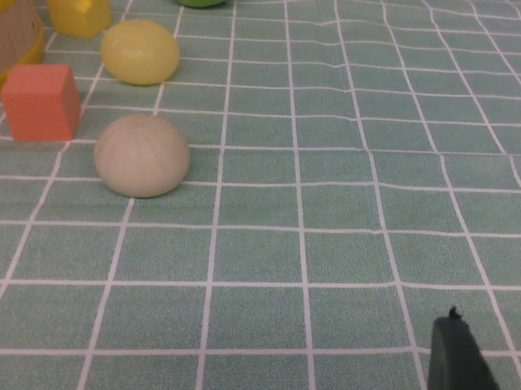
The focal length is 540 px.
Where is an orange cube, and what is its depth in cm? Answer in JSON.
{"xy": [40, 97], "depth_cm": 32.9}
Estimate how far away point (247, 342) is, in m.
0.248
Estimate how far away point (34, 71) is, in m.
0.344
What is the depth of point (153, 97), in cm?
40.0
